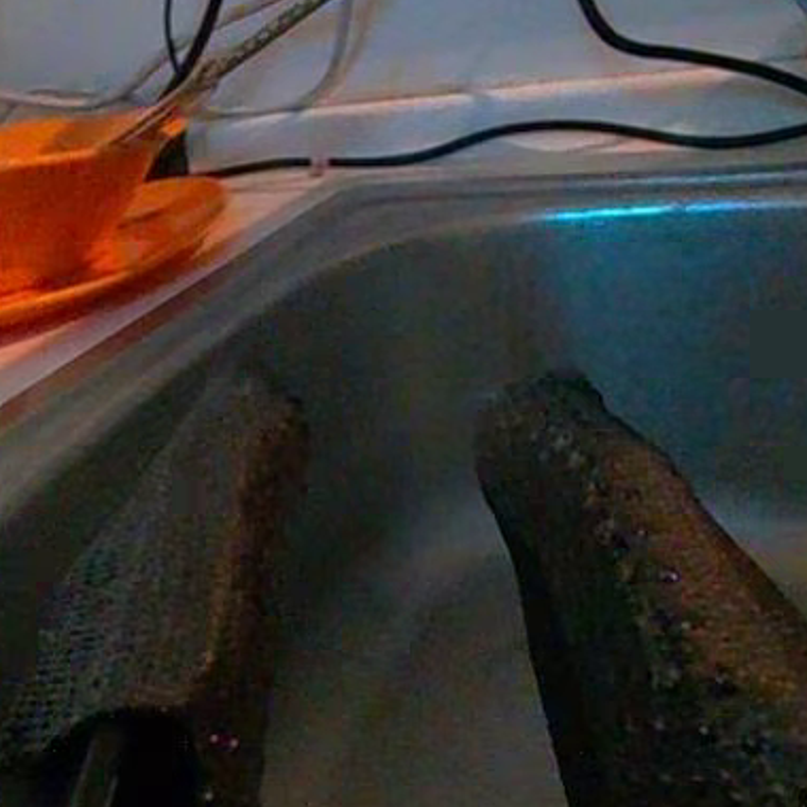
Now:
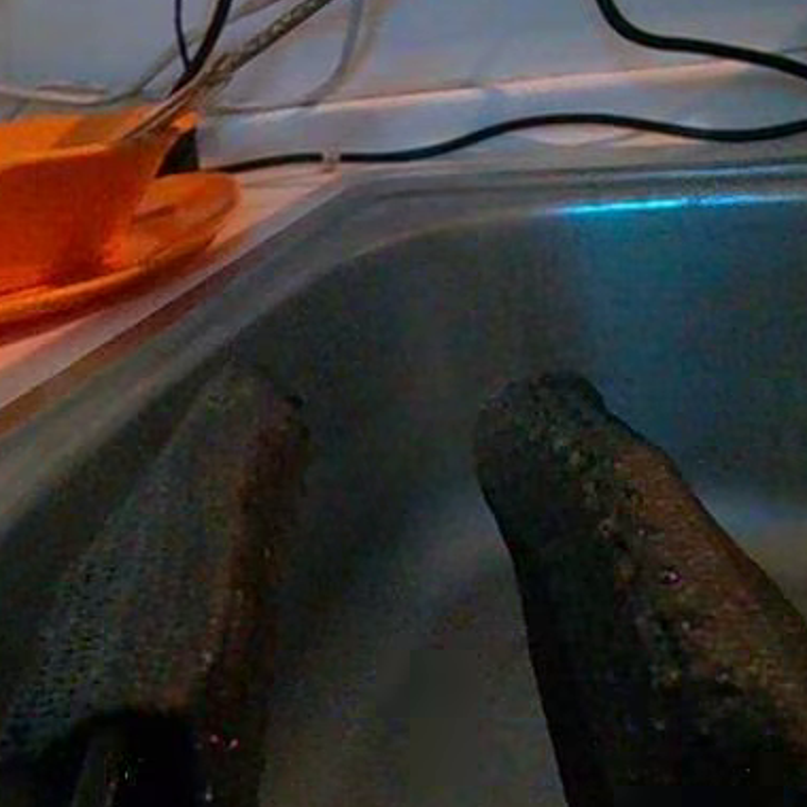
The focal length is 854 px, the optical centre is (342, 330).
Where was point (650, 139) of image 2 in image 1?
[638, 145]
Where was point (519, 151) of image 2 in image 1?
[508, 157]
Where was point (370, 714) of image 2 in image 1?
[358, 718]
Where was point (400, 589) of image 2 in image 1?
[388, 593]
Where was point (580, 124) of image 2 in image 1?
[568, 130]
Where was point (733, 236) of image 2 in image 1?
[718, 242]
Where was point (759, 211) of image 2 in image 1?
[743, 217]
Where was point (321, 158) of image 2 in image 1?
[310, 163]
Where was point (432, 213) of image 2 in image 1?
[420, 218]
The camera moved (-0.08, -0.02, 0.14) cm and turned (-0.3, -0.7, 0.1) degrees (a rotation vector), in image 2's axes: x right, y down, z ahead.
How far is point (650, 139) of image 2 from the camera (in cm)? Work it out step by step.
In image 1: (638, 145)
Lens distortion: small
Without the rotation = (638, 145) rotated by (0.3, 0.7, -0.1) degrees = (650, 139)
Shift in x = 650 - 650 = 0 px, too small to triangulate
Estimated depth ≈ 40.6 cm
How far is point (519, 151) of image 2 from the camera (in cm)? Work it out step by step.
In image 1: (508, 157)
Lens distortion: small
Without the rotation = (508, 157) rotated by (0.3, 0.7, -0.1) degrees = (519, 152)
Shift in y = 152 - 151 = 1 px, too small to triangulate
Estimated depth ≈ 43.5 cm
